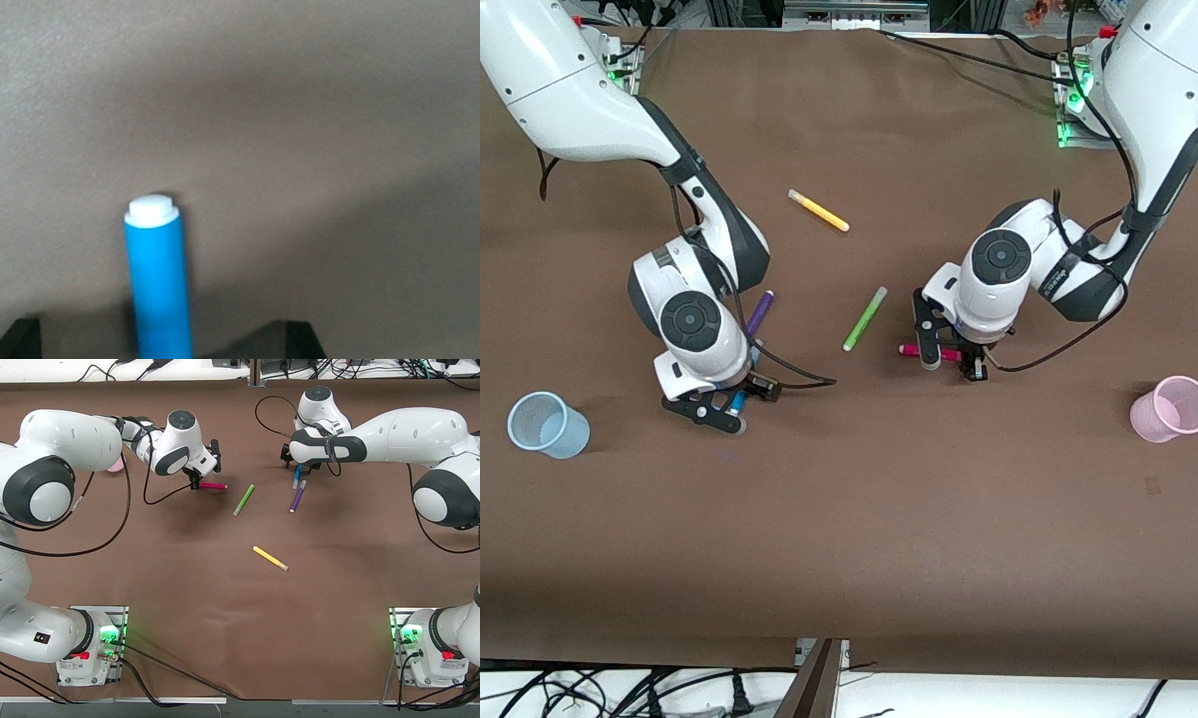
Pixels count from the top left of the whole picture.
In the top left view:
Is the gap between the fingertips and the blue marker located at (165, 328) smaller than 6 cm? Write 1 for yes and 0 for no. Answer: 1
